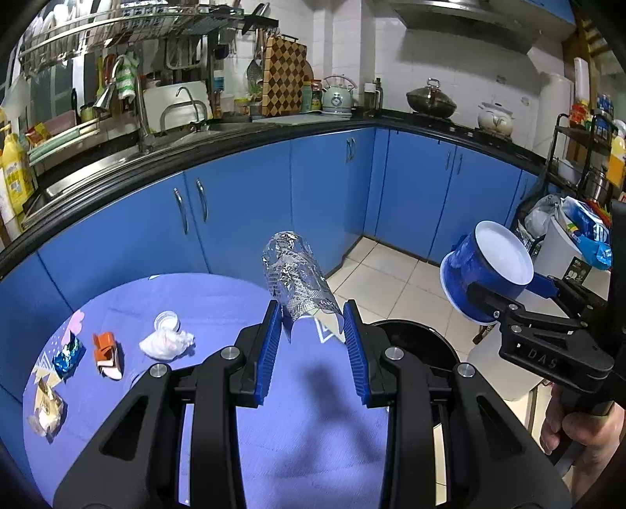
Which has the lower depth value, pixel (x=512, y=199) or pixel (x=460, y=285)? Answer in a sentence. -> Depth-wise, of pixel (x=512, y=199) and pixel (x=460, y=285), the nearer is pixel (x=460, y=285).
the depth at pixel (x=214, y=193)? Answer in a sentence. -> Pixel (x=214, y=193) appears at a camera distance of 54.7 cm.
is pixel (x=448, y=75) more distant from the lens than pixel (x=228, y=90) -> yep
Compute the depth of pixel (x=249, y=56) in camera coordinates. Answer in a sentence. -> Pixel (x=249, y=56) has a depth from the camera of 91.2 cm.
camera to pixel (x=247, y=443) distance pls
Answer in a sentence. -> Pixel (x=247, y=443) is at a depth of 18.6 cm.
